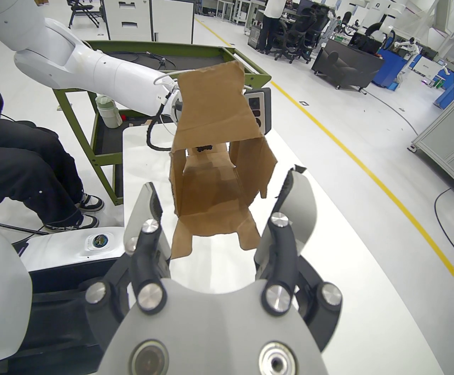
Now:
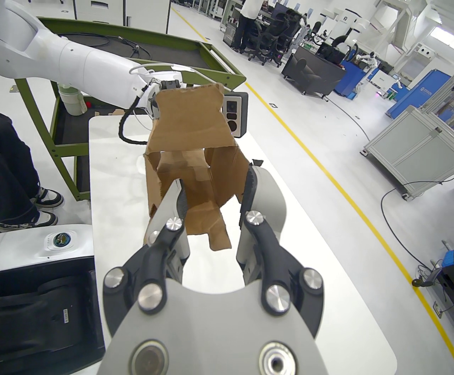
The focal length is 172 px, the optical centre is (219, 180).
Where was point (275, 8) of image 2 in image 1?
[300, 4]
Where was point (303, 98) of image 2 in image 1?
[337, 93]
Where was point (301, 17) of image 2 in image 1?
[329, 9]
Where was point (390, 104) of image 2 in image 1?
[438, 93]
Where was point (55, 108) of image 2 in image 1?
[95, 123]
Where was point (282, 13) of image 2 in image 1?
[308, 8]
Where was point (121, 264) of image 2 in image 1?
hidden
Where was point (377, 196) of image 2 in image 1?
[430, 198]
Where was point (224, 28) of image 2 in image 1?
[248, 32]
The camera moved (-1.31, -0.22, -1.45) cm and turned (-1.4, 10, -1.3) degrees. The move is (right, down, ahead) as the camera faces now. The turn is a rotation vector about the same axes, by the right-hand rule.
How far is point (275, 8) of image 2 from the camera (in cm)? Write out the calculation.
Same point in image 1: (300, 4)
Lens distortion: too large to triangulate
Depth ≈ 342.7 cm
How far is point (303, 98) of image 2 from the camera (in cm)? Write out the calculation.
Same point in image 1: (337, 93)
Lens distortion: too large to triangulate
Depth ≈ 330.1 cm
